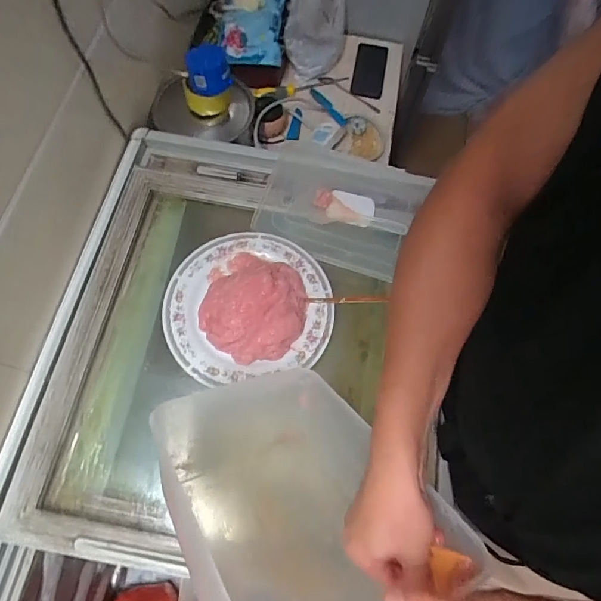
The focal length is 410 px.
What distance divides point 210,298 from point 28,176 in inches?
12.59

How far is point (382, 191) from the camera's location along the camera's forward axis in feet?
2.37

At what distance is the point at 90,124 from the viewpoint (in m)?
0.63

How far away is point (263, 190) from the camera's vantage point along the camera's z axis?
71.3 cm

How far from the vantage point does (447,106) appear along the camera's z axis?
5.645 feet

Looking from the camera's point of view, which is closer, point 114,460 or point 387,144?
point 114,460

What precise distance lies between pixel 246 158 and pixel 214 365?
1.248 feet

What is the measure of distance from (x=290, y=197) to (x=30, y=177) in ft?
1.29

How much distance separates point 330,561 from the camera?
485 millimetres

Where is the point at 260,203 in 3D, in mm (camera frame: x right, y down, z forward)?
(-68, -166, 700)

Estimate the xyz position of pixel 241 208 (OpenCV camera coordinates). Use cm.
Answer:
(-10.3, -15.9, 71.0)

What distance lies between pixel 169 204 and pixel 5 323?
1.030ft

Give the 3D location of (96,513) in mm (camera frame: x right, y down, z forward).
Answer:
(-270, 282, 542)

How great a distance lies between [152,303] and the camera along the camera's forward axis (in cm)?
66.9

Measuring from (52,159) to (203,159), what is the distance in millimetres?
239

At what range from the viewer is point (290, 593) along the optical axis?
46.2 centimetres

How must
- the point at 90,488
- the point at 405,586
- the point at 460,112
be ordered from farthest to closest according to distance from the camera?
the point at 460,112 → the point at 90,488 → the point at 405,586

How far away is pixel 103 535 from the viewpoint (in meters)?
0.52

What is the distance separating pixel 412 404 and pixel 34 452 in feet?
1.69

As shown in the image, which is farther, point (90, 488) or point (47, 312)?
point (47, 312)

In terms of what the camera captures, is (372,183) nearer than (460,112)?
Yes

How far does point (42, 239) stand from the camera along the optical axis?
0.65 metres

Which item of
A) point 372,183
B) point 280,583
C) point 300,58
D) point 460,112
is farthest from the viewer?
point 460,112
